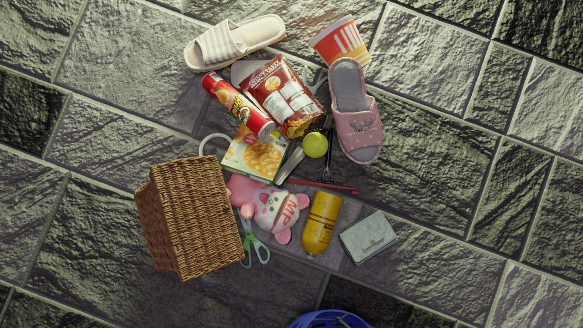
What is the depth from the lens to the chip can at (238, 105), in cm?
103.0
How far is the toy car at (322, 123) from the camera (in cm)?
103.6
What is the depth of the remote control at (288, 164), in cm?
103.5
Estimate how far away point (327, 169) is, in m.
1.053
